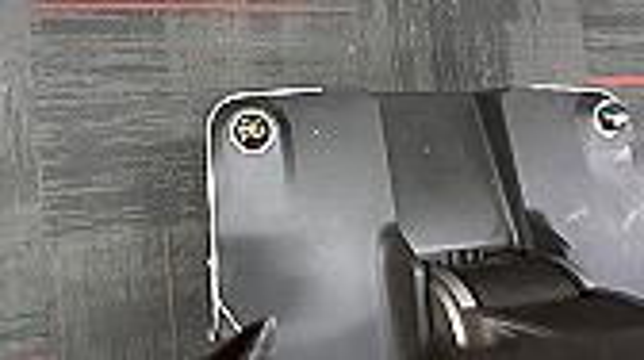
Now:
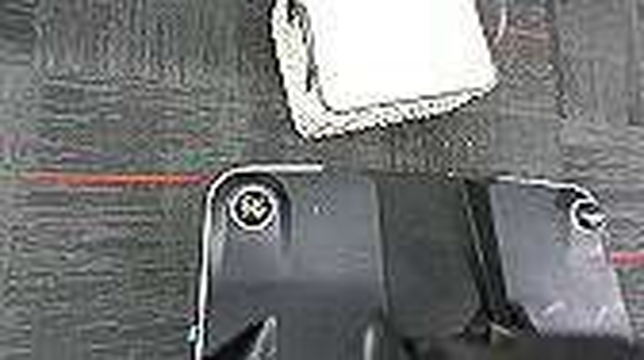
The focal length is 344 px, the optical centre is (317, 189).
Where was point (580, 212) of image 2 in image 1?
[603, 114]
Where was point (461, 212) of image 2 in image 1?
[473, 127]
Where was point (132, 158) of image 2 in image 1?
[138, 112]
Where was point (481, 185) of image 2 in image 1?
[492, 96]
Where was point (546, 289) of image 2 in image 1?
[567, 196]
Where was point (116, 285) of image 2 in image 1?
[140, 234]
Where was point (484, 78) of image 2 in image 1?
out of view
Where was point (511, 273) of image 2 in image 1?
[528, 182]
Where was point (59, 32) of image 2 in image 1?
out of view
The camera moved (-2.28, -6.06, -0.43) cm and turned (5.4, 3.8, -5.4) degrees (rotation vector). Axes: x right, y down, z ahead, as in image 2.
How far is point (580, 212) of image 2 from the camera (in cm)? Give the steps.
Same point in image 1: (603, 114)
Lens distortion: small
Without the rotation = (603, 114) rotated by (-5.4, -3.8, 5.4) degrees = (567, 175)
Shift in y = 175 - 212 = -37 px
Pixels from centre = 175 - 189 = -14 px
Depth = (focal length * move down - pixels from centre * move ahead) / shift = (344 * (-6.06) - (-14) * (-0.43)) / (-37) = (-2084.64 - 6.02) / (-37) = -2090.66 / (-37) = 56.5 cm
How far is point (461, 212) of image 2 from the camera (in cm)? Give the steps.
Same point in image 1: (473, 127)
Lens distortion: small
Without the rotation = (473, 127) rotated by (-5.4, -3.8, 5.4) degrees = (448, 174)
Shift in y = 174 - 212 = -38 px
Pixels from centre = 174 - 189 = -15 px
Depth = (focal length * move down - pixels from centre * move ahead) / shift = (344 * (-6.06) - (-15) * (-0.43)) / (-38) = (-2084.64 - 6.45) / (-38) = -2091.09 / (-38) = 55.0 cm
